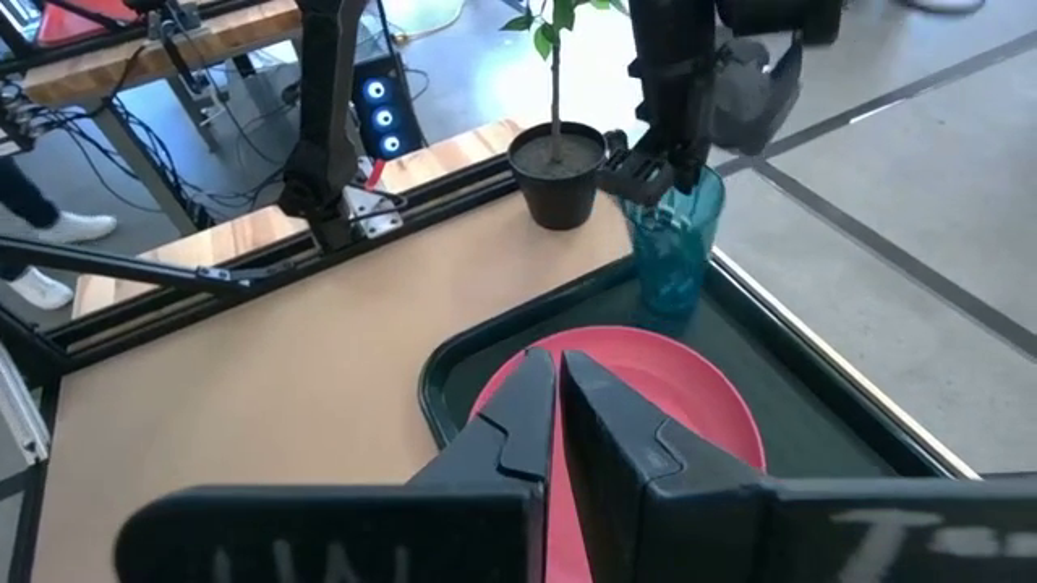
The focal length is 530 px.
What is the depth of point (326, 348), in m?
0.628
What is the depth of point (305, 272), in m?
0.718
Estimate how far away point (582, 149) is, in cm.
67.1
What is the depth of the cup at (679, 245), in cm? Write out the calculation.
True span ≈ 8.0 cm
Edges: (633, 256), (714, 237)
Span in pixels = √((714 - 633)² + (256 - 237)²) = 83 px
Distance = focal length · true span / span in pixels = 530 · 8.0 / 83 = 51.1 cm
